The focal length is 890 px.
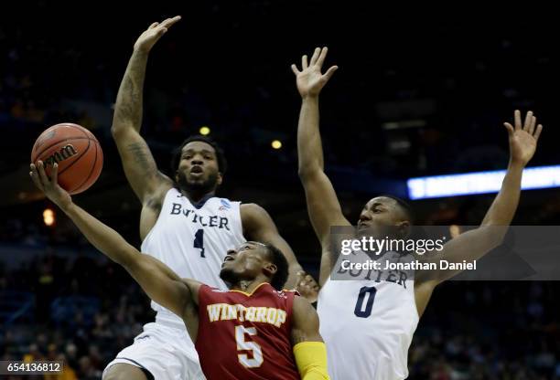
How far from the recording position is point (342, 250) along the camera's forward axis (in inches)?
193

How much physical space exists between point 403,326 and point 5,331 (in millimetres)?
9839

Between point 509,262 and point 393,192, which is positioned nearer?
point 509,262

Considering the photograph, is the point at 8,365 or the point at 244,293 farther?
the point at 8,365

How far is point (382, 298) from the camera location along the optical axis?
4.75 meters

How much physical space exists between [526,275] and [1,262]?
34.9 ft

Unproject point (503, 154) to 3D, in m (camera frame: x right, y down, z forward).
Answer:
(5.03, -0.79, 19.95)

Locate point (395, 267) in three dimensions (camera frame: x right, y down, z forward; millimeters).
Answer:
(635, 424, 4875)

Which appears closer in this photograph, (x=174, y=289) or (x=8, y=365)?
(x=174, y=289)

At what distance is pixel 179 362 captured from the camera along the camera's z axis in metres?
4.99

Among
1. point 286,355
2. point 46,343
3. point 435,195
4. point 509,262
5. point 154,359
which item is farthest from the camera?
point 435,195

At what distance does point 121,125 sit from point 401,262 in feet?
6.72

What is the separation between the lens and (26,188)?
19.2 metres

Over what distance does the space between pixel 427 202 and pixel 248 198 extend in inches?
172

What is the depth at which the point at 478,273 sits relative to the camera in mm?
19156

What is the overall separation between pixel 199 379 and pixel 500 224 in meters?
1.90

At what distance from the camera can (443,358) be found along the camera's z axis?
16.5 m

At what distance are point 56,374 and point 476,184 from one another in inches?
454

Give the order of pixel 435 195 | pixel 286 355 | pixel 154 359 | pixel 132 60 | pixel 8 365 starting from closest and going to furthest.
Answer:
1. pixel 286 355
2. pixel 154 359
3. pixel 132 60
4. pixel 8 365
5. pixel 435 195

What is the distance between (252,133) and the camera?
790 inches

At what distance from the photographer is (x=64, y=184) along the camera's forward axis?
4.52 metres

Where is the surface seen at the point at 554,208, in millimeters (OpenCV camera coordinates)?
(6658, 454, 21500)

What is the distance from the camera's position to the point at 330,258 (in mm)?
4840
